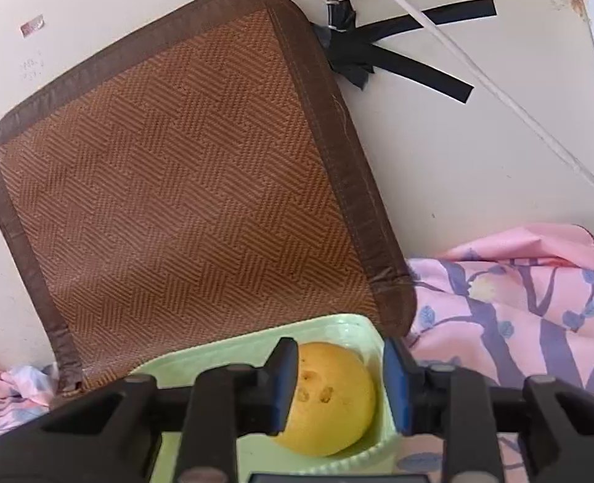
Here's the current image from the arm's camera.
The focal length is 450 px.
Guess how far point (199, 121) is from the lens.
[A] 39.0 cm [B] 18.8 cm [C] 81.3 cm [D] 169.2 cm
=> A
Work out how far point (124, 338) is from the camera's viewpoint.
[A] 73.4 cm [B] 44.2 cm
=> B
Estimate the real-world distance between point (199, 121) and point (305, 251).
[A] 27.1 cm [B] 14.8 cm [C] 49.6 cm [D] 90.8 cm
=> B
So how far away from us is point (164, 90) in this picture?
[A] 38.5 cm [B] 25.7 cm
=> A
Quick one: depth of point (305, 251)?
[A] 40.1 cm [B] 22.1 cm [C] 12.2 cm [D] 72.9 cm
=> A
